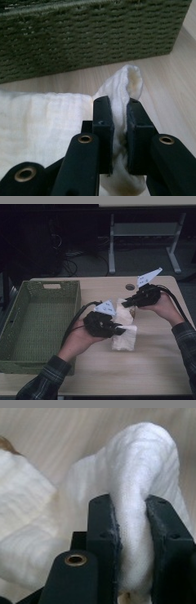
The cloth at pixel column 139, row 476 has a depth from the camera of 10.5 cm.
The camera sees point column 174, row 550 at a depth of 7.7 cm.
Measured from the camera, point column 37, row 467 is 33.2 cm away.
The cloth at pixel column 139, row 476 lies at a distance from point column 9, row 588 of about 19.9 cm.
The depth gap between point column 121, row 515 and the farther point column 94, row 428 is 27.8 cm.
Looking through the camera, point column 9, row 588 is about 25.4 cm away.
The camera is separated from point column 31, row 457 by 34.0 cm.
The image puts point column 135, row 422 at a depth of 38.6 cm.
